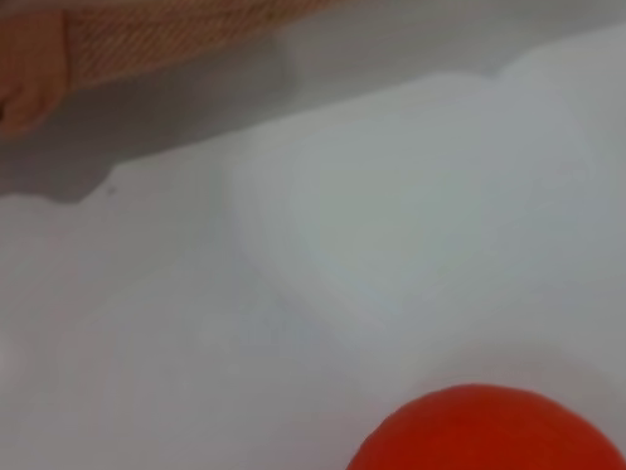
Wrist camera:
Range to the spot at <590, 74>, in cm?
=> 28.7 centimeters
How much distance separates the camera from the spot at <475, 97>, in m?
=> 0.284 meters
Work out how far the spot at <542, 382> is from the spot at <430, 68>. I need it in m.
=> 0.122 meters
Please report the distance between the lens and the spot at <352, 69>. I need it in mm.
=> 288 millimeters
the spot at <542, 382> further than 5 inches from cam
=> yes
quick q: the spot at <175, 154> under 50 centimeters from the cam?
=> yes
